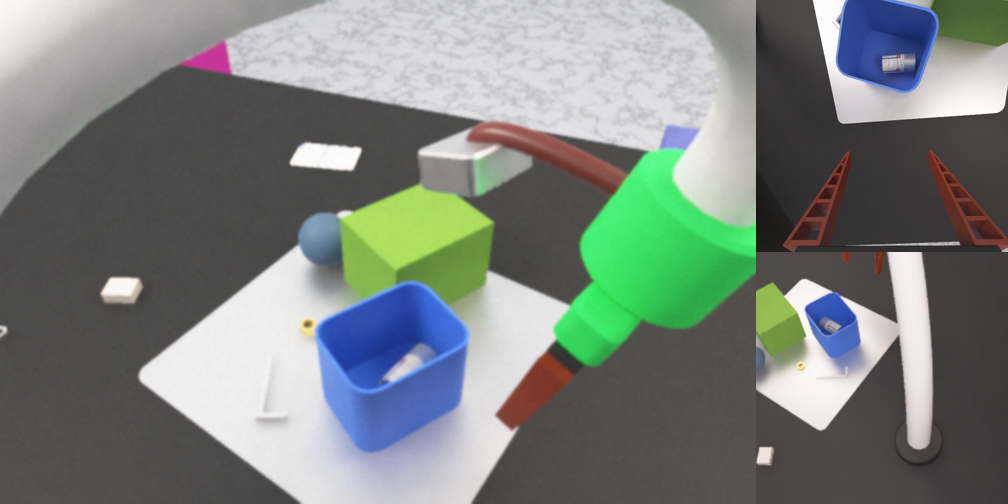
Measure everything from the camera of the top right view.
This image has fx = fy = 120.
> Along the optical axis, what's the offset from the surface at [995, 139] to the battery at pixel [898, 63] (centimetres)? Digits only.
-3.6
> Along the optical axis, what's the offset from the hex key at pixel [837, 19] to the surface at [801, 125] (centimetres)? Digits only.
7.6
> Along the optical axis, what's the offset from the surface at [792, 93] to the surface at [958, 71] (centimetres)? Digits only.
-6.0
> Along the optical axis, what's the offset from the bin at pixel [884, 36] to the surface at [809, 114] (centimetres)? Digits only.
6.7
